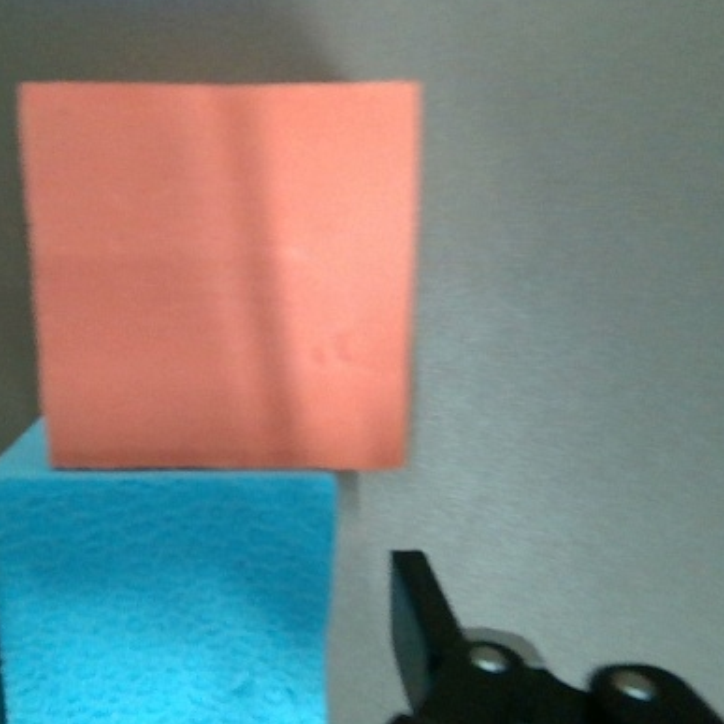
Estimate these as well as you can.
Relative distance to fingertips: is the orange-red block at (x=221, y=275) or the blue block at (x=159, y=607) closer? The blue block
